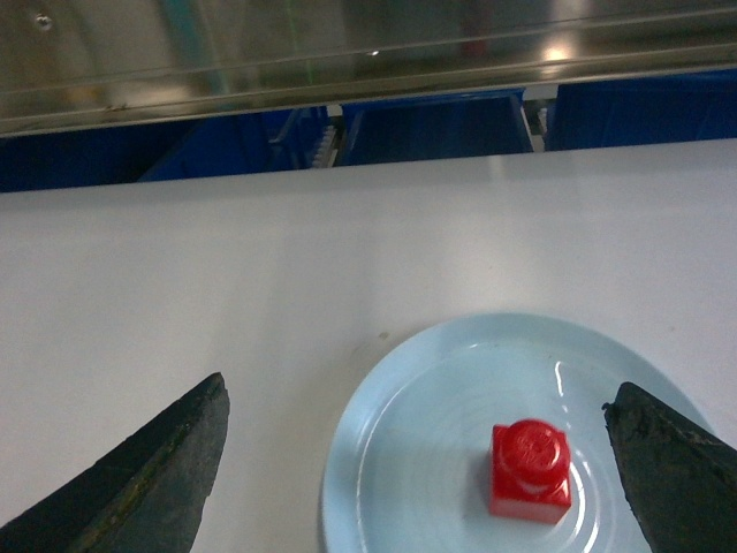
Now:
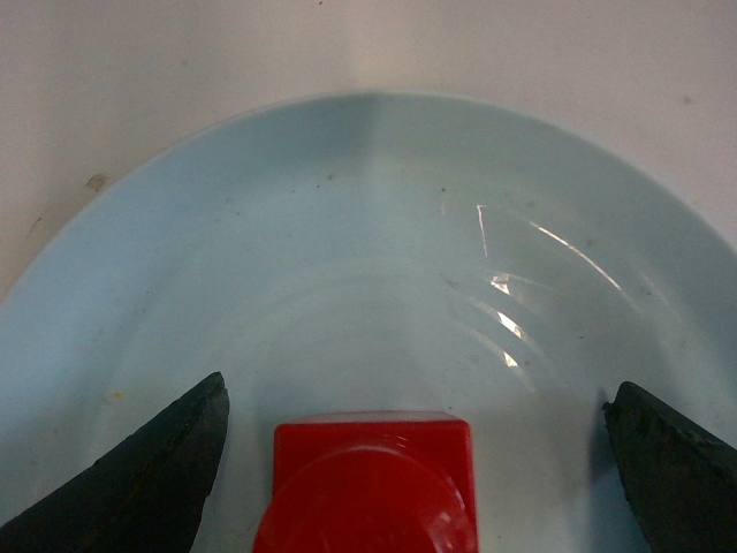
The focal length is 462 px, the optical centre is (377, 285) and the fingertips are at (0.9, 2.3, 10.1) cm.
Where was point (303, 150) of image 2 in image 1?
[486, 332]
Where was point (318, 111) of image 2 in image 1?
[496, 318]
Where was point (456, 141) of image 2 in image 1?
[557, 335]
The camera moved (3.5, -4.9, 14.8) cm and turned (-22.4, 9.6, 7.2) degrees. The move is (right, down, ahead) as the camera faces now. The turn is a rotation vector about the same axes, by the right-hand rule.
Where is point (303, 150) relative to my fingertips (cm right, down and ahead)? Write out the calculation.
Same point in image 1: (486, 332)
Lens distortion: small
Corrected for the turn = (486, 332) rotated by (22.4, -9.6, -7.2) degrees = (402, 139)
Disparity in x = 402 - 303 = 99 px
Pixels from centre = 402 - 377 = 25 px
Depth = (focal length · move right - pixels from centre · move ahead) / disparity = (462 · 3.5 - 25 · 14.8) / 99 = (1617 - 370) / 99 = 1247 / 99 = 12.6 cm
Right of the camera = (x - centre x) · depth / focal length = (303 - 377) · 12.6 / 462 = -2.0 cm
Down from the camera = (y - centre y) · depth / focal length = (150 - 285) · 12.6 / 462 = -3.7 cm
From the fingertips = (right, down, depth) - fingertips = (-2.0, -3.7, 12.6) - (0.9, 2.3, 10.1) = (-2.9, -6.0, 2.5) cm
Would the fingertips close on that exact spot? no
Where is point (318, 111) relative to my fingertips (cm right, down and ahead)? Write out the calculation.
Same point in image 1: (496, 318)
Lens distortion: small
Corrected for the turn = (496, 318) rotated by (22.4, -9.6, -7.2) degrees = (411, 123)
Disparity in x = 411 - 318 = 93 px
Pixels from centre = 411 - 377 = 34 px
Depth = (focal length · move right - pixels from centre · move ahead) / disparity = (462 · 3.5 - 34 · 14.8) / 93 = (1617 - 503.2) / 93 = 1113.8 / 93 = 12.0 cm
Right of the camera = (x - centre x) · depth / focal length = (318 - 377) · 12.0 / 462 = -1.5 cm
Down from the camera = (y - centre y) · depth / focal length = (111 - 285) · 12.0 / 462 = -4.5 cm
From the fingertips = (right, down, depth) - fingertips = (-1.5, -4.5, 12.0) - (0.9, 2.3, 10.1) = (-2.4, -6.8, 1.9) cm
Would the fingertips close on that exact spot? no
